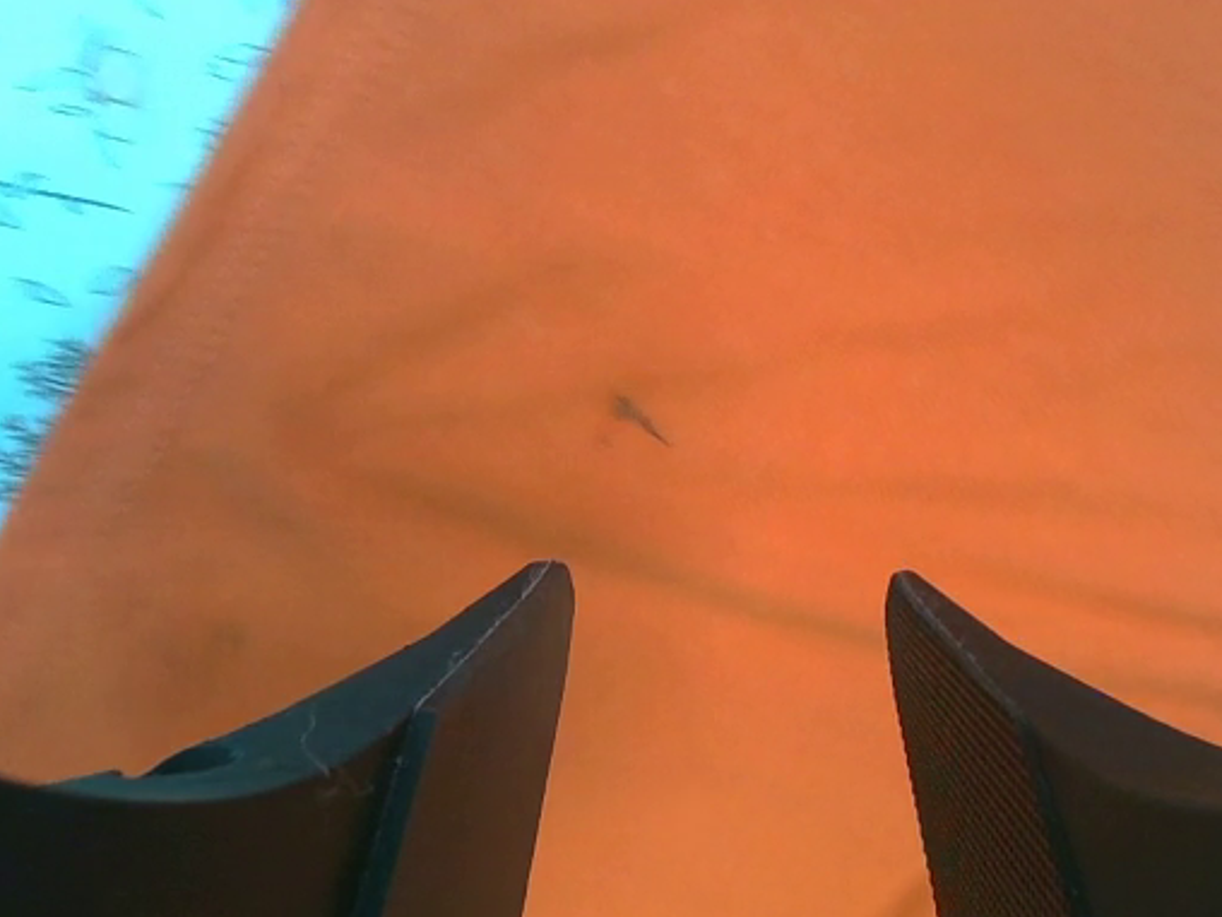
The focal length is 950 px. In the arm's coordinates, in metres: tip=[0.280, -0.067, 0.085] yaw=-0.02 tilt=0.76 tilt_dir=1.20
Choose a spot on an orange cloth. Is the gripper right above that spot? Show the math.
Orange cloth: at (1033, 249)
Spot straight below the gripper: (630, 506)
Offset right in the picture ≈ 0.099 m
Offset up in the picture ≈ 0.058 m
Picture right, in the arm's axes = (cos(yaw), sin(yaw)) = (cos(-0.02), sin(-0.02)) = (1.000, -0.020)
Picture up, in the arm's axes = (-sin(yaw), cos(yaw)) = (0.020, 1.000)
Move = offset right × picture right + offset up × picture up = 0.099 × (1.000, -0.020) + 0.058 × (0.020, 1.000) = (0.100, 0.056) m
Goal = tip + move = (0.280, -0.067) + (0.100, 0.056) = (0.380, -0.011) m
Length of the move = √(0.100² + 0.056²) = 0.115 m
Lined up (within 0.02 m)? 0.115 ≥ 0.02, so no
